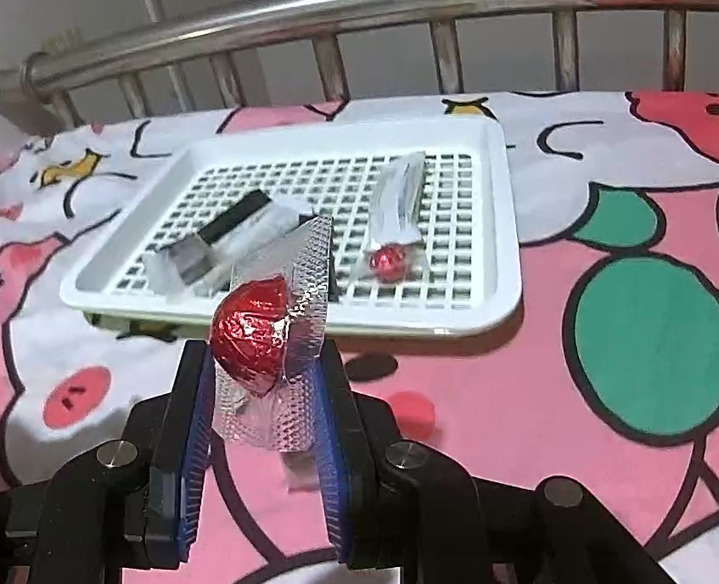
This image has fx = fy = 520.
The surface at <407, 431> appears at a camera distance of 263 mm.
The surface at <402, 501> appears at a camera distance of 74 mm.
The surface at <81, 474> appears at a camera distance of 67 mm.
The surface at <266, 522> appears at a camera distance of 234 mm.
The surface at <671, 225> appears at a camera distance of 339 mm.
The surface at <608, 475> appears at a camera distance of 222 mm.
